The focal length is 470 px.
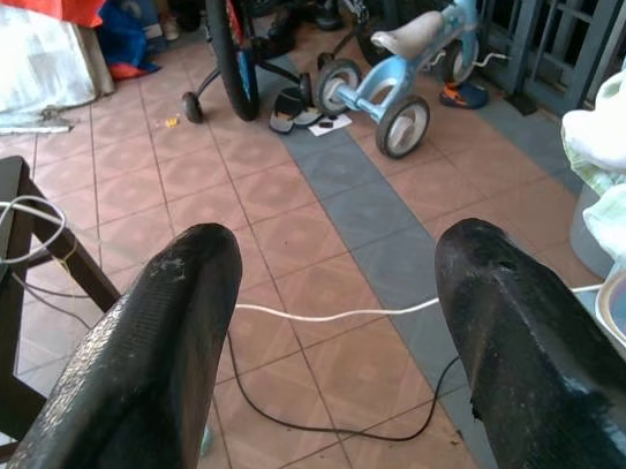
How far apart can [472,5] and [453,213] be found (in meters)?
0.583

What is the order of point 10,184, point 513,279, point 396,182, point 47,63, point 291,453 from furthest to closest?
1. point 47,63
2. point 396,182
3. point 291,453
4. point 10,184
5. point 513,279

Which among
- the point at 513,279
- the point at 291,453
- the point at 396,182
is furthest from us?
the point at 396,182

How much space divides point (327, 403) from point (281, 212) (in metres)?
0.485

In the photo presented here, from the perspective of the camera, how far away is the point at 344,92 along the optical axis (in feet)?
4.253

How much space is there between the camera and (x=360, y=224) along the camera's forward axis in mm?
1132

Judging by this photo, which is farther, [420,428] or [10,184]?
[420,428]

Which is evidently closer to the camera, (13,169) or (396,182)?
(13,169)

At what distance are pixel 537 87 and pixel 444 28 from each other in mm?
314

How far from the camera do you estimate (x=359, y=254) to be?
1080 millimetres

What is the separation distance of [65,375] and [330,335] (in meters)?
0.937

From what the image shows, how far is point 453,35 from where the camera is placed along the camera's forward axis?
49.21 inches

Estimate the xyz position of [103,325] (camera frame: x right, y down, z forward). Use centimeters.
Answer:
(-3.0, 1.3, 6.6)

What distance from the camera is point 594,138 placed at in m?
0.310

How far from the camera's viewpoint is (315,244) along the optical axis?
110.9 centimetres

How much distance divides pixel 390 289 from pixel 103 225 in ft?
2.505

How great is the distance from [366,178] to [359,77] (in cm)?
32.0

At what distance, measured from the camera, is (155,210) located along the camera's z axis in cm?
123.5

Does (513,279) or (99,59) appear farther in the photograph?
(99,59)

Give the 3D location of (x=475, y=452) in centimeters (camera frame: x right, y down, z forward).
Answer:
(28.7, 38.4, 83.2)

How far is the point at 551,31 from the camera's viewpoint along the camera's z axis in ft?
3.976

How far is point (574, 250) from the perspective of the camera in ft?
3.335

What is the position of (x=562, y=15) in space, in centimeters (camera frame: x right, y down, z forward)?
(63.2, -55.7, 115.7)
